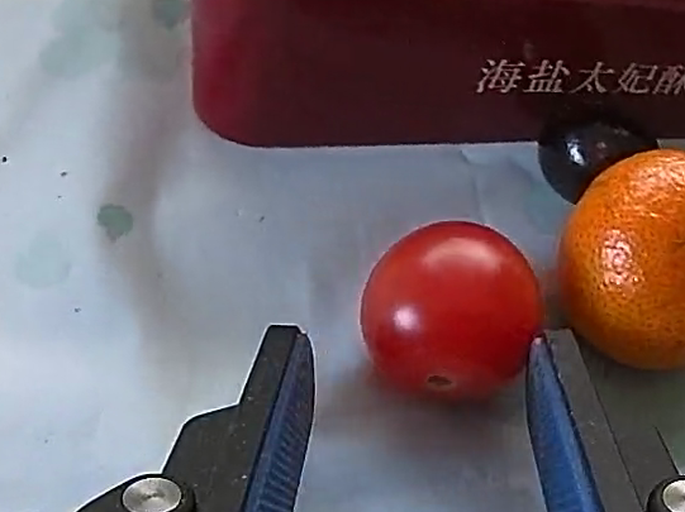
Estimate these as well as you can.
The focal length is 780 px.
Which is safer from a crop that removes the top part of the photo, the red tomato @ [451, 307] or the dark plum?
The red tomato.
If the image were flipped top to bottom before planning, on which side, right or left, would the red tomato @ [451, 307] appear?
Right.
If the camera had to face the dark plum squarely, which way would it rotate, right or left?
Right.
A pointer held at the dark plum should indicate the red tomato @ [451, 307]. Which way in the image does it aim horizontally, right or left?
Left.
